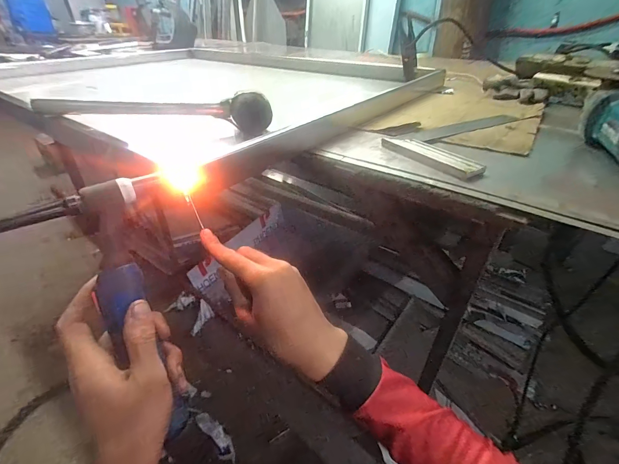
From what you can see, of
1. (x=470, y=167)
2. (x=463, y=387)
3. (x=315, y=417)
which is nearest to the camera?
(x=470, y=167)

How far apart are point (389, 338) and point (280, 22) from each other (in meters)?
2.322

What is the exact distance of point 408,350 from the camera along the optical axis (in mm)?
1059

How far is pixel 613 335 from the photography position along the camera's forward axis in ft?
3.351

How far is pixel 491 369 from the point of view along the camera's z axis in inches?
40.48

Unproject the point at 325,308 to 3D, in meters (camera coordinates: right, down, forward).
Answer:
(0.066, 0.304, 1.257)

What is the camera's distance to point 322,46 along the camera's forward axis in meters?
2.024

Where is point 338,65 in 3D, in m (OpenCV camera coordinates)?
(0.103, -0.589, 1.112)

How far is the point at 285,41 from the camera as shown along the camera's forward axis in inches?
92.92

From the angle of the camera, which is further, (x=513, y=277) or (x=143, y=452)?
(x=513, y=277)

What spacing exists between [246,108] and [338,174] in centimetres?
18.9

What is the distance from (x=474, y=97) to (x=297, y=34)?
1.954 meters

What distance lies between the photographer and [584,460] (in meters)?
0.845

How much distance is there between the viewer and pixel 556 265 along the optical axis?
1105mm

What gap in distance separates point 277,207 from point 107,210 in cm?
127.8

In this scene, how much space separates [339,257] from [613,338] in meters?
0.955

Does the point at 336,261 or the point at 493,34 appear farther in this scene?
the point at 493,34

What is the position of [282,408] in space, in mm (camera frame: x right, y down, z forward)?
(-77, 510, 912)

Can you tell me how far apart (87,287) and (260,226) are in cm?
127.2

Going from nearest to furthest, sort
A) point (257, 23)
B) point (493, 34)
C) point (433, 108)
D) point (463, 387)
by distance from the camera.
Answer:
point (433, 108), point (463, 387), point (493, 34), point (257, 23)

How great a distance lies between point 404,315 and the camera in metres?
1.079

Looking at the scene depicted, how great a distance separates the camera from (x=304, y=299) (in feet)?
1.008
